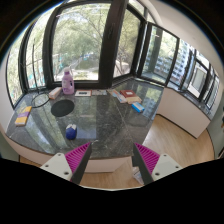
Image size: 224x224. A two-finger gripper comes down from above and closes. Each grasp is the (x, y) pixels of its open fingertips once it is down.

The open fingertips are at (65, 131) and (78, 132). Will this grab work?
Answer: Yes

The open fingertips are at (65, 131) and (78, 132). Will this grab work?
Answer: Yes

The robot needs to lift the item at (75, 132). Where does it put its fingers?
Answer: [[65, 132], [77, 131]]

